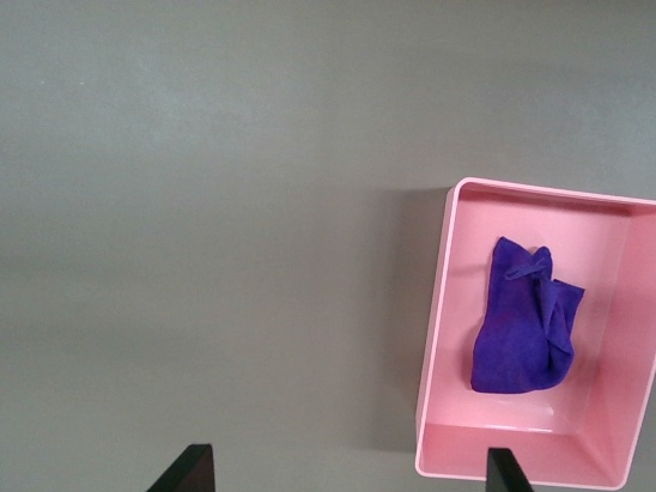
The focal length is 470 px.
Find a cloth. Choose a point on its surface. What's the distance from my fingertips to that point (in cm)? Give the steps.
Where the fingertips would meet: pixel (355, 457), depth ≈ 16.4 cm
Cloth: pixel (522, 323), depth ≈ 53.7 cm
Forward = object depth − fingertip depth = 53.7 − 16.4 = 37.3 cm
Right of the fingertips ≈ 16.9 cm
Down from the fingertips ≈ -2.0 cm
Distance = √(forward² + right² + down²) = √(37.3² + 16.9² + (-2.0)²) = 41.0 cm
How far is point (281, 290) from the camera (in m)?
0.556
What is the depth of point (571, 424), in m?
0.610
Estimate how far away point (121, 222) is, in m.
0.533
